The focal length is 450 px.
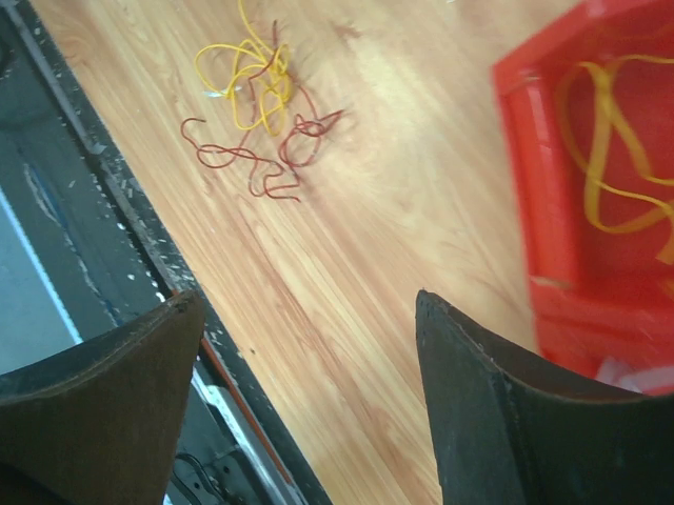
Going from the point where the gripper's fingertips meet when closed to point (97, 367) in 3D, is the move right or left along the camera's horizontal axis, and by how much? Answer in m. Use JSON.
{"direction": "left", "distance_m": 0.035}

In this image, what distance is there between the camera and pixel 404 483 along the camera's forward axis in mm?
299

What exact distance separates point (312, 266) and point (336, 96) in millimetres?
111

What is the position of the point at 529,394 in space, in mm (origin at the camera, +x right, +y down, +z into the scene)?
(28, 21, 67)

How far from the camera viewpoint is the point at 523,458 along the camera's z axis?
0.068 metres

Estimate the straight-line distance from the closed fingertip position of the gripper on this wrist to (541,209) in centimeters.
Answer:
12.3

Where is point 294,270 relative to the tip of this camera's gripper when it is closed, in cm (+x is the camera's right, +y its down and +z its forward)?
(-1.9, -0.4, 16.3)

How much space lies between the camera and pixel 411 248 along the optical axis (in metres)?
0.275

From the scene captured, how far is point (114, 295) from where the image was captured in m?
0.393

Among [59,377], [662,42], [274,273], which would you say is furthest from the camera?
[274,273]

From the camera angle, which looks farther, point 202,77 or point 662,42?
point 202,77

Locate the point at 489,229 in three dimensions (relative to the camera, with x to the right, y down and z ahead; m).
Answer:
(0.084, -0.013, 0.253)

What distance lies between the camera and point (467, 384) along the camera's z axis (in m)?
0.095

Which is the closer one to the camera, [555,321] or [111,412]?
[111,412]

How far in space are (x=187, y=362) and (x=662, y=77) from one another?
233mm

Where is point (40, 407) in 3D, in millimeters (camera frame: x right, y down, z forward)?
(-44, 23, 65)

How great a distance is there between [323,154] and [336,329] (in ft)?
0.382

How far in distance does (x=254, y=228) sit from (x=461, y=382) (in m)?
0.244

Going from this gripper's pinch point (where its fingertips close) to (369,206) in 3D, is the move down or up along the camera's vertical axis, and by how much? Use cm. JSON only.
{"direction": "up", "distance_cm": 4.6}

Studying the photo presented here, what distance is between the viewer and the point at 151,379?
0.345 feet

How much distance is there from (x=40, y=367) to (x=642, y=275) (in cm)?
24.0

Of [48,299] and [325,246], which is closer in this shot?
[325,246]

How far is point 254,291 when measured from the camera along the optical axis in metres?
0.330

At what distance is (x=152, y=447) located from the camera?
10.6 centimetres

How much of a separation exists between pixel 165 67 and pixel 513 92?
25.7 centimetres

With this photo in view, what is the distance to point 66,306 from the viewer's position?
0.419 metres

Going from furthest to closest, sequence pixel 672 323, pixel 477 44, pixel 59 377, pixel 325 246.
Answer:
pixel 325 246 > pixel 477 44 > pixel 672 323 > pixel 59 377
